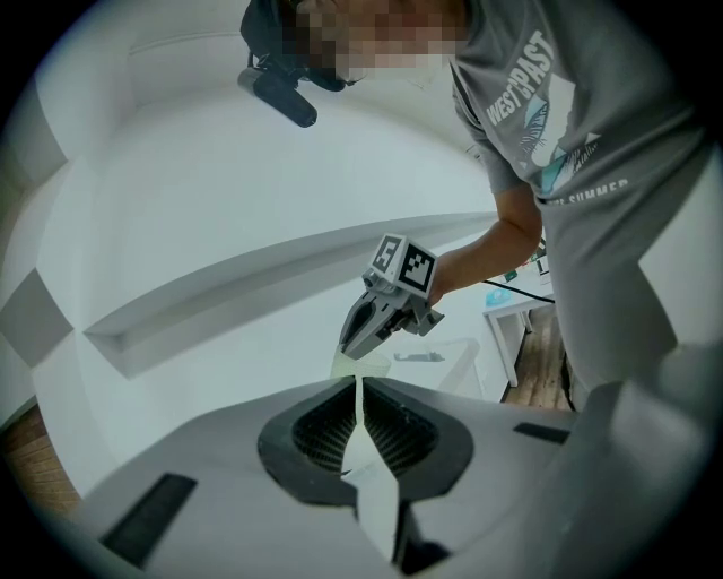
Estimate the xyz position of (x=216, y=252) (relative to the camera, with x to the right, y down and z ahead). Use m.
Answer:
(-0.392, -0.100, 0.373)

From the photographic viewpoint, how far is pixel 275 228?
0.464 metres

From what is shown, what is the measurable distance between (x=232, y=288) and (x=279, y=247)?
0.728 ft

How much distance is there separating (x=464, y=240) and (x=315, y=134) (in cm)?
131.8

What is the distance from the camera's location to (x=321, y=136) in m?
0.708

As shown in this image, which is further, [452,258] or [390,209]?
[390,209]

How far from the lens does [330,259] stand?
0.686 metres

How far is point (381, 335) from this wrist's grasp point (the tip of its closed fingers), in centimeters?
13.1

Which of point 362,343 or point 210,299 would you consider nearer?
point 362,343

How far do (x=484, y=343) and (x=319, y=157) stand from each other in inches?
58.41

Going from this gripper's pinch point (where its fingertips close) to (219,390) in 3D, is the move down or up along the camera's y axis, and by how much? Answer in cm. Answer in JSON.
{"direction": "down", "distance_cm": 26.1}

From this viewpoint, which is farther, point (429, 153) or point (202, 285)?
point (429, 153)

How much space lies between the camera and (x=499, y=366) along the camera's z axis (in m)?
1.068

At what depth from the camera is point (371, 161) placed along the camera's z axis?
798 millimetres

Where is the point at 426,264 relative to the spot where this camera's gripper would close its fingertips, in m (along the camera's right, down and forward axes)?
(0.081, -0.089, 0.116)

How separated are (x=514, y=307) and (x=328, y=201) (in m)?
1.298

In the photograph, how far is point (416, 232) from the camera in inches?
39.49

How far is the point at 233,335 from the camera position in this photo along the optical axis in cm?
46.1

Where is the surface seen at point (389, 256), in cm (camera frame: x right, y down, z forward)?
(3.8, -4.7, 23.4)

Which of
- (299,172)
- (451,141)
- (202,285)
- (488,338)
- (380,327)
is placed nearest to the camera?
(380,327)

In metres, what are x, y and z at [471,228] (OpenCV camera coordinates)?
(1.057, -0.588, 1.428)

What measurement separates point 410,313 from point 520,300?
118.5cm

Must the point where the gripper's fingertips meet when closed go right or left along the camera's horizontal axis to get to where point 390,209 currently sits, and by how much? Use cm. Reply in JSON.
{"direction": "right", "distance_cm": 12.2}

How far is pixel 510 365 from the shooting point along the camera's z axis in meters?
1.068

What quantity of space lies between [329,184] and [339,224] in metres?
0.192

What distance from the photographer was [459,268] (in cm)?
26.7

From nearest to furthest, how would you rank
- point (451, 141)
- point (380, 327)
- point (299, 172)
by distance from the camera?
point (380, 327) → point (299, 172) → point (451, 141)
